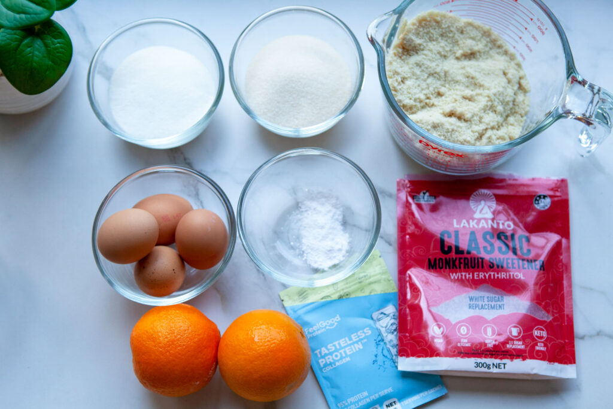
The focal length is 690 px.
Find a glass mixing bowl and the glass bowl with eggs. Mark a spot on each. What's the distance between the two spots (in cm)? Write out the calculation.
Glass mixing bowl: pixel (156, 185), depth ≈ 64.0 cm
Glass bowl with eggs: pixel (163, 235), depth ≈ 59.3 cm
Offset in the image plane ≈ 4.6 cm
Depth offset = 64.0 − 59.3 = 4.7 cm
Distance = √(offset in the image plane² + depth offset²) = √(4.6² + 4.7²) = 6.6 cm
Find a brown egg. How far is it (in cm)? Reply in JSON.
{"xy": [127, 235], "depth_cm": 55.0}
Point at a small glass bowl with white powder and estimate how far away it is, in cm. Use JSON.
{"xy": [308, 218], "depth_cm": 63.9}
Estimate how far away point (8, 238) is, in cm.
64.7
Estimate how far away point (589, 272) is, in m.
0.635
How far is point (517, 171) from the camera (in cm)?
64.1
